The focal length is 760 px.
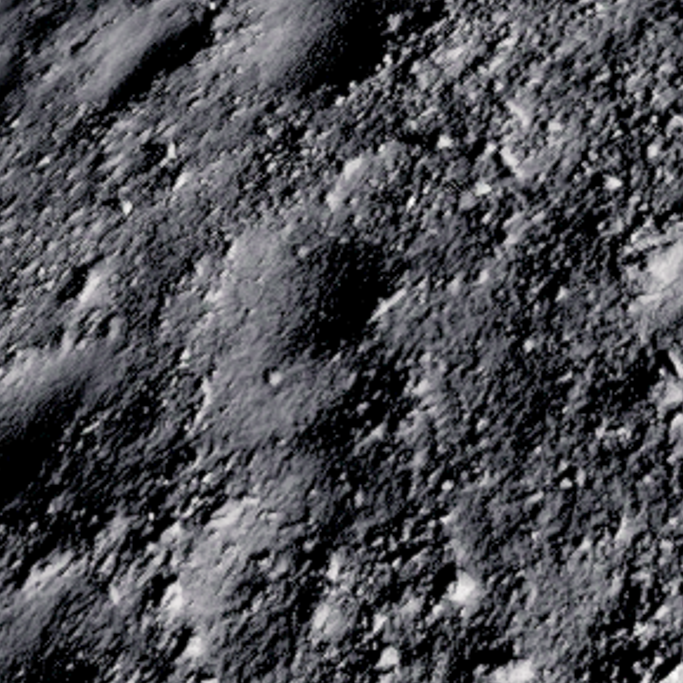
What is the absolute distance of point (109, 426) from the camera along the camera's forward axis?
7.46 ft

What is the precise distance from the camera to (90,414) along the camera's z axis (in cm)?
233

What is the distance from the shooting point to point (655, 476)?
170 cm

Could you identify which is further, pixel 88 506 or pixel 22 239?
pixel 22 239

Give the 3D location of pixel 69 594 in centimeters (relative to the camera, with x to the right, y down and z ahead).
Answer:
(-74, 69, 195)

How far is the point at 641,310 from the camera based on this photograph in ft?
6.44

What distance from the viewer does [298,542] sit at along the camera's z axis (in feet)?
6.06

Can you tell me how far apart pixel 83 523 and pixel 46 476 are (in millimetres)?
255

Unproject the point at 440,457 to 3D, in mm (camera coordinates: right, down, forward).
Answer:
(232, 287, 1875)

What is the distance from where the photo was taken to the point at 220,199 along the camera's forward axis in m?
2.80

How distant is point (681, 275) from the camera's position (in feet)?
6.53

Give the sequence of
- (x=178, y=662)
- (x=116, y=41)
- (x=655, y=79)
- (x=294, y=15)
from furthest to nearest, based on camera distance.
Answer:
1. (x=116, y=41)
2. (x=294, y=15)
3. (x=655, y=79)
4. (x=178, y=662)

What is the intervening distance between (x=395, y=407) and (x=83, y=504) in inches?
37.2

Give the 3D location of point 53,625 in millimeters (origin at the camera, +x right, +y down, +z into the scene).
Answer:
(-769, 755, 1904)

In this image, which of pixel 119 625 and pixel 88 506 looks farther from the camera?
pixel 88 506

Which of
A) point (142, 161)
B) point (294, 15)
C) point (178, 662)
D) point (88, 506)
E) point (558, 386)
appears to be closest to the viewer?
point (178, 662)

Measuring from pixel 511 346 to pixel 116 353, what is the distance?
4.18ft

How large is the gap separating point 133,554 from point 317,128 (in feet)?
5.60

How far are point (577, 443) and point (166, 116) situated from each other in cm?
234

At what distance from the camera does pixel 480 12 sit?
2.99 meters

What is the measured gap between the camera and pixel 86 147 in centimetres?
337

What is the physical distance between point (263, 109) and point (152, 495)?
5.62 feet
